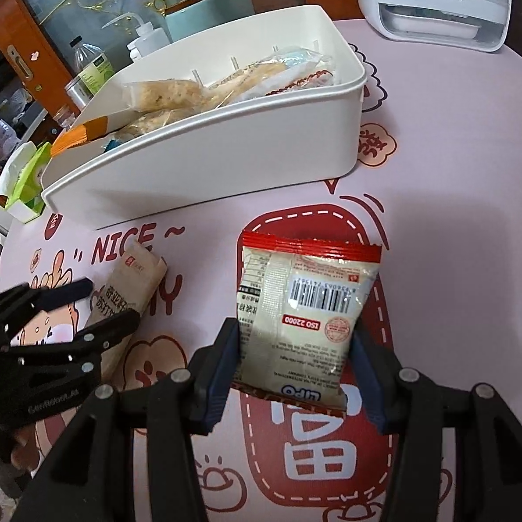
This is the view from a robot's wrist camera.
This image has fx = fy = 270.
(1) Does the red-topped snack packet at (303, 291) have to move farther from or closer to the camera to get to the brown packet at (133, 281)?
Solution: farther
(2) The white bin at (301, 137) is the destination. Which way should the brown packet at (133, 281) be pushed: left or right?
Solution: right
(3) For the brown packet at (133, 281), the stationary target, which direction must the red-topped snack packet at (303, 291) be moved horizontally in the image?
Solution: left
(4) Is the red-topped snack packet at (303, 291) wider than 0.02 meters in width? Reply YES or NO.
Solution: YES
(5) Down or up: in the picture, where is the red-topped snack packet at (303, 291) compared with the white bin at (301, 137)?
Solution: down
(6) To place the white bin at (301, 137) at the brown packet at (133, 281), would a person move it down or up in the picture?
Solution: down
